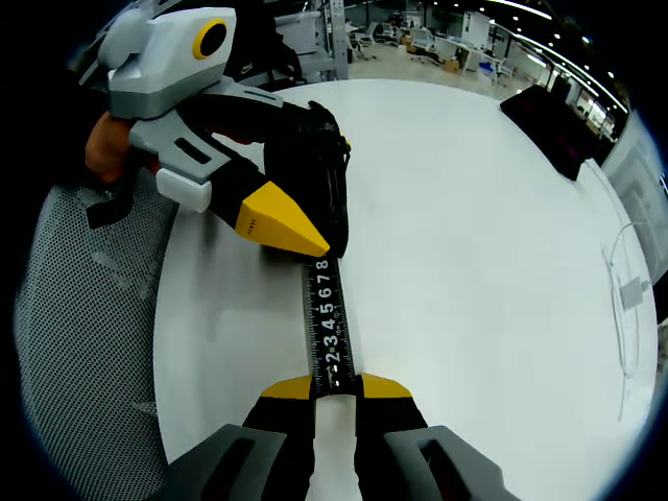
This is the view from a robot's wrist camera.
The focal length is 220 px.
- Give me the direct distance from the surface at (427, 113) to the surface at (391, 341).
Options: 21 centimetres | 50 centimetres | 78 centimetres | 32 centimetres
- 32 centimetres
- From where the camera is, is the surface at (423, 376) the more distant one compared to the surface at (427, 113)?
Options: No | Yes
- No
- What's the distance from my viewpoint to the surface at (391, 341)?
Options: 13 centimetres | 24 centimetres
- 13 centimetres
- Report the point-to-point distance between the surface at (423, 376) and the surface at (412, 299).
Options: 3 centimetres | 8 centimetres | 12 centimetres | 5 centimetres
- 5 centimetres
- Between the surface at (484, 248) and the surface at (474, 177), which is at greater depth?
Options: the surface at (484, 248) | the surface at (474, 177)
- the surface at (474, 177)
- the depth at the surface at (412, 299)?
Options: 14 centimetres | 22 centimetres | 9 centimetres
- 14 centimetres
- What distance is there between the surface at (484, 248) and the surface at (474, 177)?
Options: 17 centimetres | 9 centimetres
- 9 centimetres
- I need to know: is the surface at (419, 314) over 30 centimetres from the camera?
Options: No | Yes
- No
